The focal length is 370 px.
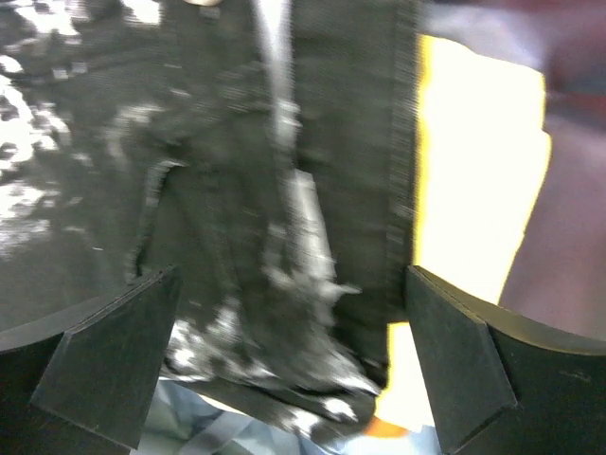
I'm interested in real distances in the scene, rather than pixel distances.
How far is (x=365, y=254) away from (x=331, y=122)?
2.11 inches

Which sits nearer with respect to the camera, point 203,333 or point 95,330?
point 95,330

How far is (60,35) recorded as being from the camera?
184 millimetres

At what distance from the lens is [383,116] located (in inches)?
5.40

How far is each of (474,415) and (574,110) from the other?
0.532ft

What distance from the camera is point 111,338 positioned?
0.323 feet

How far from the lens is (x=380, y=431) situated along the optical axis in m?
0.239

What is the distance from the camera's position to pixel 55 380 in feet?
0.252

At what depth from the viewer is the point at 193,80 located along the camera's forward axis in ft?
0.531

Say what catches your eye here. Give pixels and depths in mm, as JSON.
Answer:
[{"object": "patterned garment", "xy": [246, 190], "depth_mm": 167}]

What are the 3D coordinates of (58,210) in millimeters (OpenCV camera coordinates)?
(-149, -13, 221)

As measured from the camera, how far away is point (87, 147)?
0.200 m

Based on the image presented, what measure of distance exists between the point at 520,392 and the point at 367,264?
3.31 inches

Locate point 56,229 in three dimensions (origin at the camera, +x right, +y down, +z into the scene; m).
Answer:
(-0.153, -0.002, 0.224)

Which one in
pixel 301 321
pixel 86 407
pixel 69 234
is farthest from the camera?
pixel 69 234

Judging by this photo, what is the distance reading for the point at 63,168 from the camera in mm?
211

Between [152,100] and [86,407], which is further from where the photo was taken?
[152,100]

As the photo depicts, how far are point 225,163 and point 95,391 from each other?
106 millimetres
